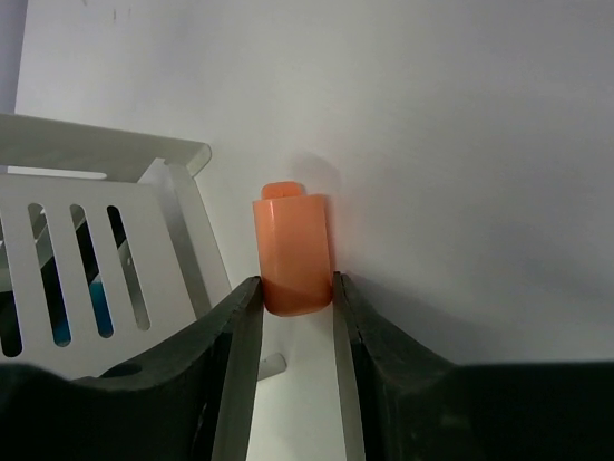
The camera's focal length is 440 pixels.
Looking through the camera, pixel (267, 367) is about 6.6 inches away.
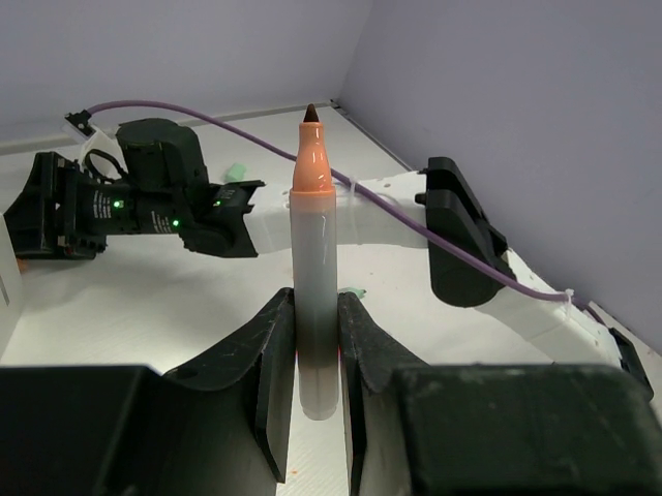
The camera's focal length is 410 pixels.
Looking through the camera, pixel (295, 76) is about 34.5 inches away.
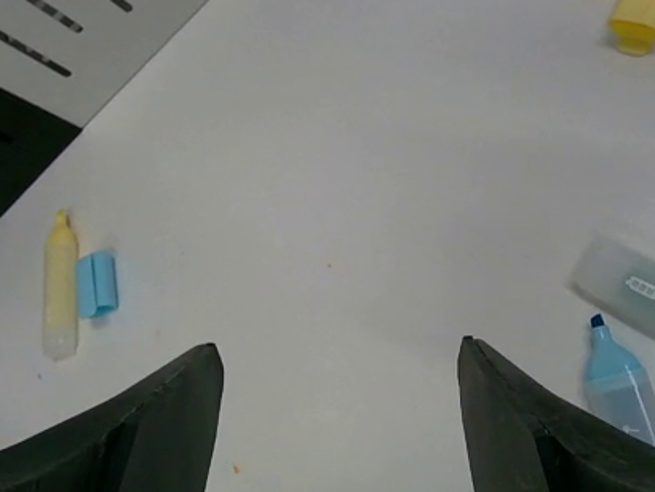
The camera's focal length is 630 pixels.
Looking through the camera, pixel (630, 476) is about 2.7 inches away.
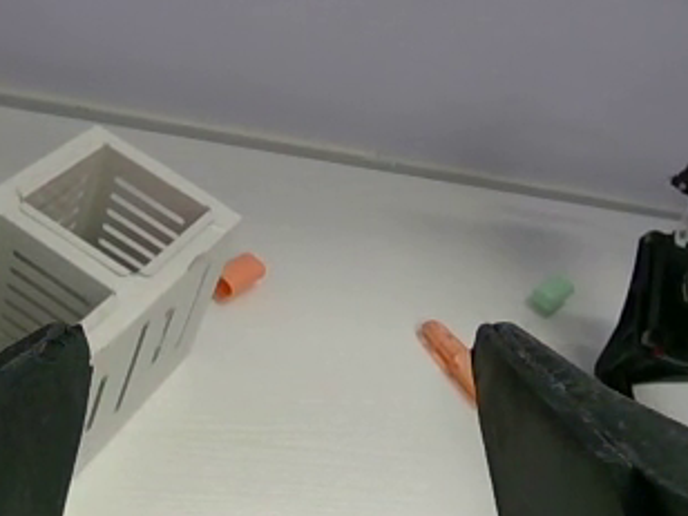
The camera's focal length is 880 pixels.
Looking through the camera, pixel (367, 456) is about 22.7 inches away.
